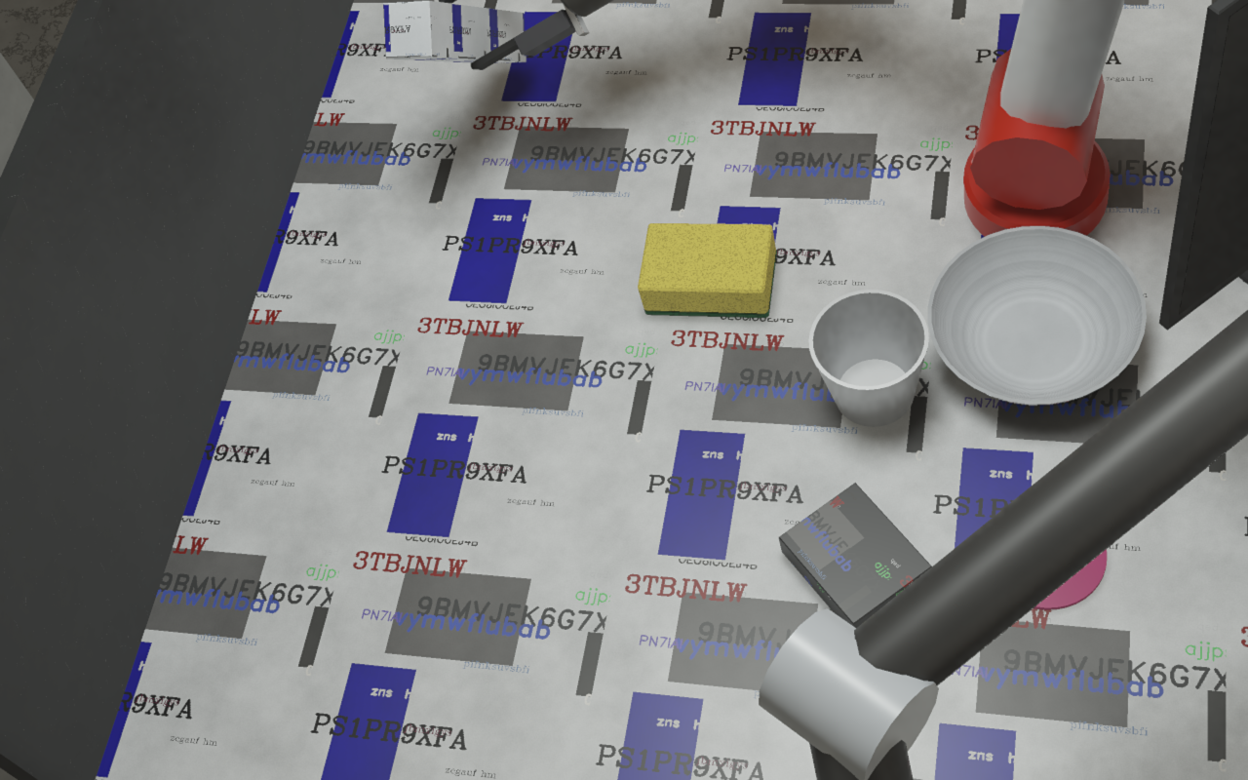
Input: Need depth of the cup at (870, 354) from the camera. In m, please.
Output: 1.35 m
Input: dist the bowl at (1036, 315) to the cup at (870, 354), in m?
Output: 0.13 m
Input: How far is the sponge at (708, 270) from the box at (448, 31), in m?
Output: 0.28 m
